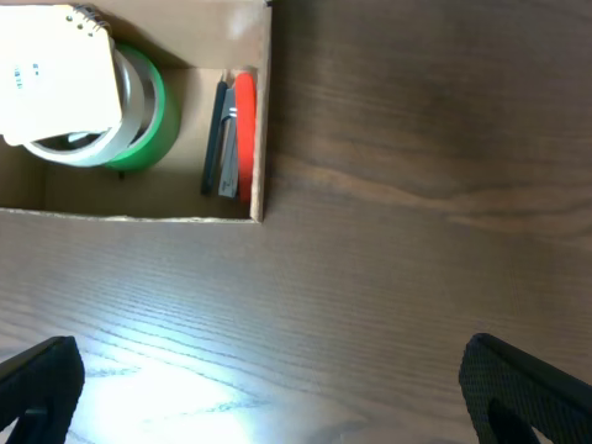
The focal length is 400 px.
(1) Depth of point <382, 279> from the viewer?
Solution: roughly 342 mm
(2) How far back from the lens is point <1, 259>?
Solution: roughly 323 mm
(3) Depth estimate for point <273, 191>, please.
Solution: roughly 338 mm
